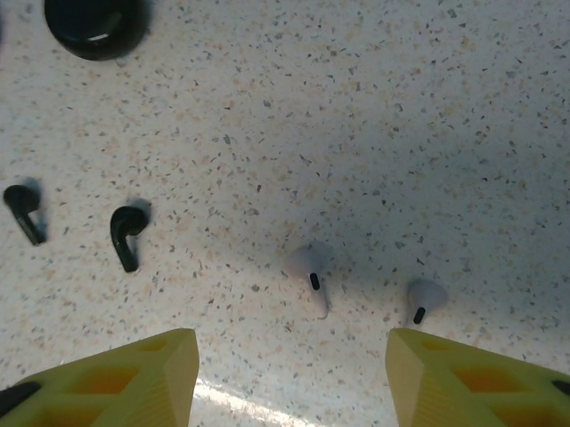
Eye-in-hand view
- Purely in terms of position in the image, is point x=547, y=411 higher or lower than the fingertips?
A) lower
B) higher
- A) lower
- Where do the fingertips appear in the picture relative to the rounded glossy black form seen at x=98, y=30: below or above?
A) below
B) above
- A) below
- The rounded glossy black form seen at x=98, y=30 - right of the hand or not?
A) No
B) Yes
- A) No
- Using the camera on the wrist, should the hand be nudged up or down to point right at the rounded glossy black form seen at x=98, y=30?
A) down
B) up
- B) up
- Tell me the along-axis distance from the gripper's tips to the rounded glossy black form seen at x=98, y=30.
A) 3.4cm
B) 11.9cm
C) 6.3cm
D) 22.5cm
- B) 11.9cm
